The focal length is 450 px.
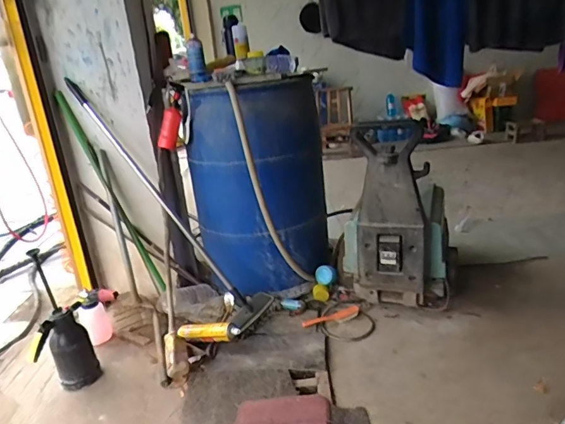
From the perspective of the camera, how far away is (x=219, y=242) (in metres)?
1.97

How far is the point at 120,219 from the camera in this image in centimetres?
184.7

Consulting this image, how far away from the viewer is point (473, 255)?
6.882ft

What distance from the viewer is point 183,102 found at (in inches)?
68.41

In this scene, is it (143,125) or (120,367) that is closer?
(120,367)

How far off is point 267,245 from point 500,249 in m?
1.20

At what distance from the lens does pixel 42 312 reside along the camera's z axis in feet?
7.07

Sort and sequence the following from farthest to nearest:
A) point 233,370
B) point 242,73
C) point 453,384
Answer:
1. point 242,73
2. point 233,370
3. point 453,384

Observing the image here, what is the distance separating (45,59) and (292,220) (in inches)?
43.80

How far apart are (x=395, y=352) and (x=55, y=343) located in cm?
113.1

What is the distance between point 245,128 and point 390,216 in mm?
610

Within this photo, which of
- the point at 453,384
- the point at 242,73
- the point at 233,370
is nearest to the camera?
the point at 453,384

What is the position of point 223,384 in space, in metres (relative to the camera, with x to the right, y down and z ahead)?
(-0.195, 0.567, 1.462)

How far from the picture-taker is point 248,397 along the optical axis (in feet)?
4.60

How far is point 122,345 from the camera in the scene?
171.4 cm

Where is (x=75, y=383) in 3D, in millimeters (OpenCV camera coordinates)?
(-700, 582, 1506)

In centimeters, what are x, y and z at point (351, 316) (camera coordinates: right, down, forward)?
(27.6, 41.6, 177.9)

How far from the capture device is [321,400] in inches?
52.83

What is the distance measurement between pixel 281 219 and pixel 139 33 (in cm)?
90.4

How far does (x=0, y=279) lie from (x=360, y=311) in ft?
6.65

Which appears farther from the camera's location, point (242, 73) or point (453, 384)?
point (242, 73)

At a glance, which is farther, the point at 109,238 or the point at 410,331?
the point at 109,238

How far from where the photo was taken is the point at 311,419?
4.137 feet
